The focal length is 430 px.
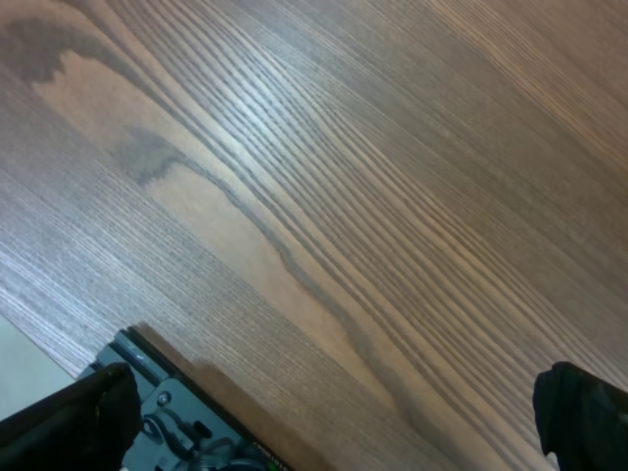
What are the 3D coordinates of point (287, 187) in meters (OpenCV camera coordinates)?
(-0.021, -0.038, 0.346)

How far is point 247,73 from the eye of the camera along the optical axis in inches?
14.02

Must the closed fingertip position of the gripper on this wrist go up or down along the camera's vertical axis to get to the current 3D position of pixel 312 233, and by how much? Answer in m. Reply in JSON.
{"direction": "up", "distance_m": 0.035}

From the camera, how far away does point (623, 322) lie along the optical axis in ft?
1.074

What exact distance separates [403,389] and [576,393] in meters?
0.265

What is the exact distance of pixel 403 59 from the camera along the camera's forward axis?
1.158 feet

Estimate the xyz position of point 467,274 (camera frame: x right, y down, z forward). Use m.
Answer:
(0.124, 0.031, 0.335)

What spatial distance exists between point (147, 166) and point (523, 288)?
0.320m

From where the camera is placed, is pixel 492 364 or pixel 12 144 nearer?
pixel 492 364

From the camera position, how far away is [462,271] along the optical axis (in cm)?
33.5

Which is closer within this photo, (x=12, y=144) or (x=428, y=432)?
(x=428, y=432)

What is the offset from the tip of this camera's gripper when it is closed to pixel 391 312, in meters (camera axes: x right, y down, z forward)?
(0.056, 0.027, 0.240)

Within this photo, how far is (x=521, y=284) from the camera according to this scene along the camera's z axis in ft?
1.093

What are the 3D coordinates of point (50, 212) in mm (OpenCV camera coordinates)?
(-208, -18, 351)

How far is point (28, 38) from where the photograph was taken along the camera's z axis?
36.4cm

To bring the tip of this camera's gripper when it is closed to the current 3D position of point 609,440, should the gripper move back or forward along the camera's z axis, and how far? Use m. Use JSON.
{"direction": "back", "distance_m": 0.025}

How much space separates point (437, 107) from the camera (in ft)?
1.142

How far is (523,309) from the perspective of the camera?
0.331 m

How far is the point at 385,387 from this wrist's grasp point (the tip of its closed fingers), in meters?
0.255

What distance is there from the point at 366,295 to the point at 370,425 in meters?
0.102

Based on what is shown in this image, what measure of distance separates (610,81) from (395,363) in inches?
11.87

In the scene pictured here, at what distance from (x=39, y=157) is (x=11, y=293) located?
109 millimetres

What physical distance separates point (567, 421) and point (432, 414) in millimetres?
267

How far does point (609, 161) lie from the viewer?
1.113 ft
